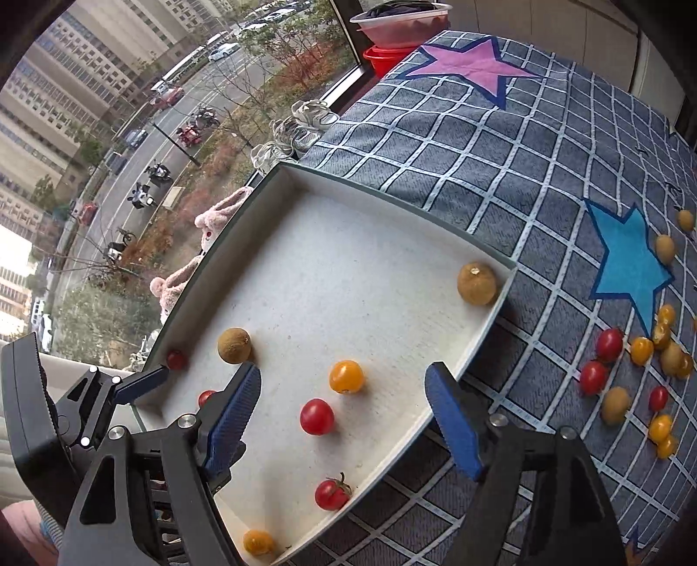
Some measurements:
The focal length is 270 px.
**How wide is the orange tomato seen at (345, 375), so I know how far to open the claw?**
Side to side, the width of the orange tomato seen at (345, 375) is about 2.3 centimeters.

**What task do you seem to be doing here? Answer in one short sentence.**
I seem to be picking up or sorting small tomatoes and round brown fruits in a shallow tray.

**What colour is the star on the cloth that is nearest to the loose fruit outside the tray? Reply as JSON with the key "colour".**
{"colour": "blue"}

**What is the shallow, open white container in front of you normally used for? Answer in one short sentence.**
It is normally used for holding items together in one place.

